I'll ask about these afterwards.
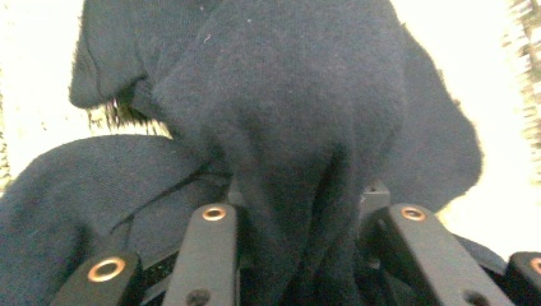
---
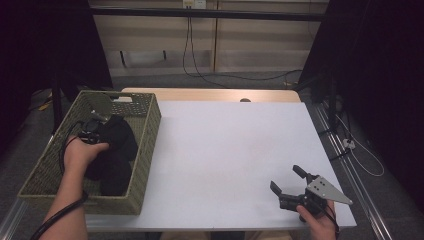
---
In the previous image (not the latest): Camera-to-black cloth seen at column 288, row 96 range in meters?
0.074 m

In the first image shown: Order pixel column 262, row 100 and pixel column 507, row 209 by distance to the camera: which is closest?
pixel column 262, row 100

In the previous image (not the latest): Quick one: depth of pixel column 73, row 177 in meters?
0.094 m

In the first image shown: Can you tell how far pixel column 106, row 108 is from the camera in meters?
0.105 m

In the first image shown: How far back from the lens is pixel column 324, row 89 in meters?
0.073 m

